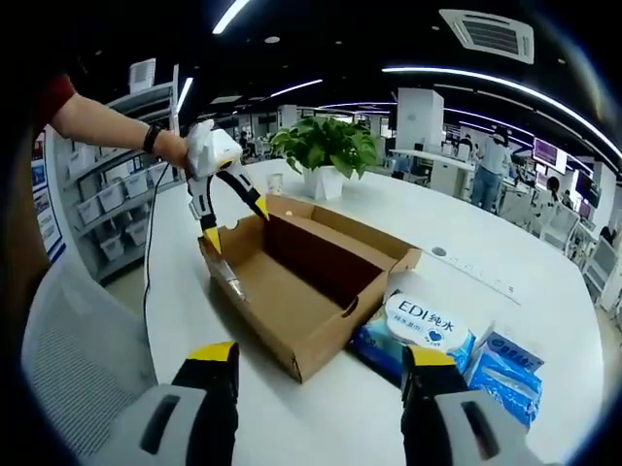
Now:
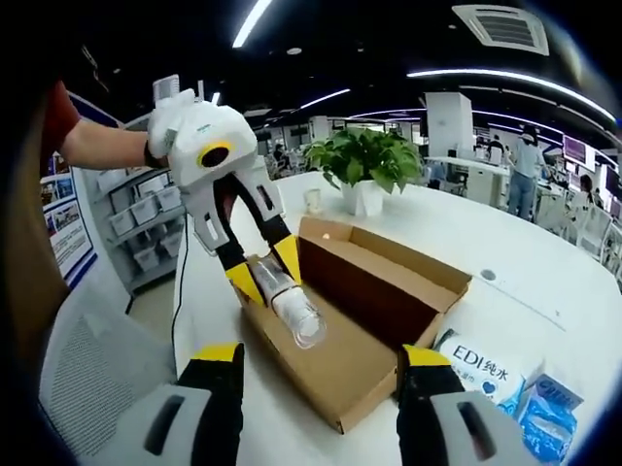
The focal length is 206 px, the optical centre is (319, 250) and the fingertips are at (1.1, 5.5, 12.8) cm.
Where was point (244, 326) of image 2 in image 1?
[211, 286]
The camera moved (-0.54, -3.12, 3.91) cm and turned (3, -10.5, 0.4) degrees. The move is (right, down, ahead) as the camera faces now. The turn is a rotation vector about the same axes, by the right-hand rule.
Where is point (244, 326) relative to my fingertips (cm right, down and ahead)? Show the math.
Match in image 1: (211, 286)
Lens distortion: too large to triangulate
Estimated depth ≈ 31.7 cm
Right of the camera ≈ -12.9 cm
Down from the camera ≈ 13.0 cm
Offset = (right, down, depth) - fingertips = (-12.9, 13.0, 31.7) - (1.1, 5.5, 12.8) = (-14.0, 7.5, 18.9) cm
If I closed now, would that point be between the fingertips? no
